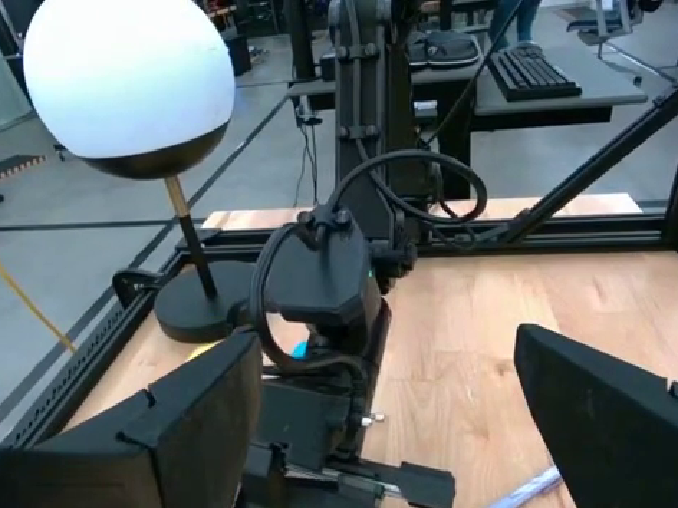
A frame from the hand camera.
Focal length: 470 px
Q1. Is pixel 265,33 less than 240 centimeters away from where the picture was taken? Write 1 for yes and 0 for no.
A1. 0

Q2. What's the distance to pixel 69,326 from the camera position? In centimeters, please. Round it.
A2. 223 centimeters

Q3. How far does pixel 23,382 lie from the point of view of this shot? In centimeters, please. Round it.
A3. 192 centimeters

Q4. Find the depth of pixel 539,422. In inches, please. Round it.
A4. 4 inches

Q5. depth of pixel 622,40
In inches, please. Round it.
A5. 172 inches

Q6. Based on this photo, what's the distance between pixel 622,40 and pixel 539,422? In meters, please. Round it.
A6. 5.43 meters

